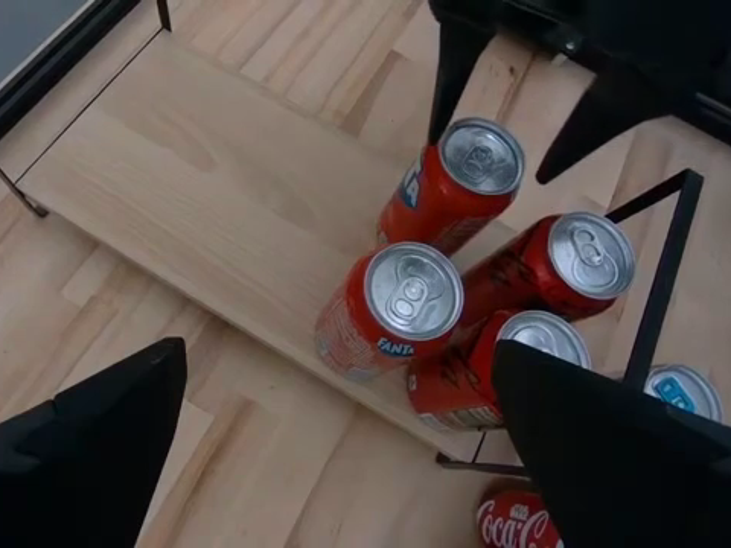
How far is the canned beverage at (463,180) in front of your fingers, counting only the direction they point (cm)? About 19.4 cm.
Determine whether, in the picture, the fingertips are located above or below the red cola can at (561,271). Below.
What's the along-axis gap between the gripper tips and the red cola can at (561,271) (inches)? About 6.5 in.
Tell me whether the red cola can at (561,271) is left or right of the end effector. Right.
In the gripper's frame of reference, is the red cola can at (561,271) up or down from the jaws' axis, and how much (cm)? Down: 3.5 cm.
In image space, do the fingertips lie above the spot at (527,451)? Yes.
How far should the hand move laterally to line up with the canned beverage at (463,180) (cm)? Right: 8.5 cm.
